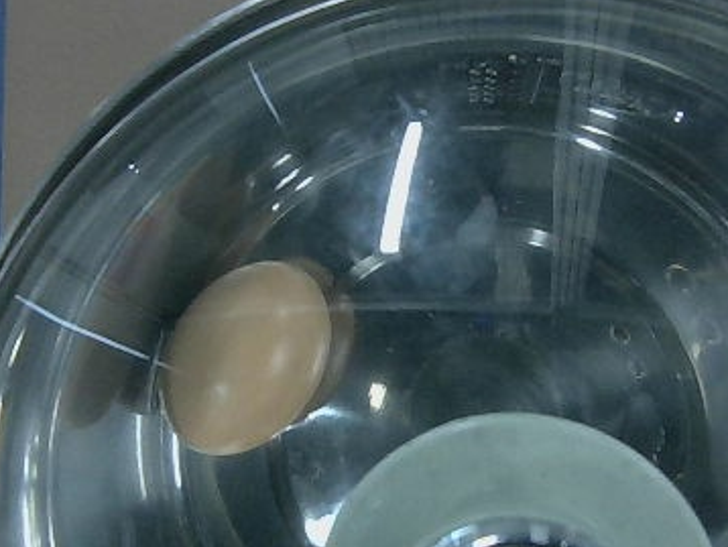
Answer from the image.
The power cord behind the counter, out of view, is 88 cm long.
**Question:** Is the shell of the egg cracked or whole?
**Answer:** It looks whole.

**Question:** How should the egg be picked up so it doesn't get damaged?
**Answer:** Grip it gently around its sides with light, even pressure so the shell doesn't crack.

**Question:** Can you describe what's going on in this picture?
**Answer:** A brown egg rests inside a shiny, glassy round vessel, seen from above. Bright streaks of light reflect off the curved surfaces, and a pale greenish rounded shape sits at the bottom edge of the view.

**Question:** How far off is the surface at [247, 403] from the surface at [102, 94]?
**Answer:** 139 mm

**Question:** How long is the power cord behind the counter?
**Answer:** The power cord is 88 cm long.

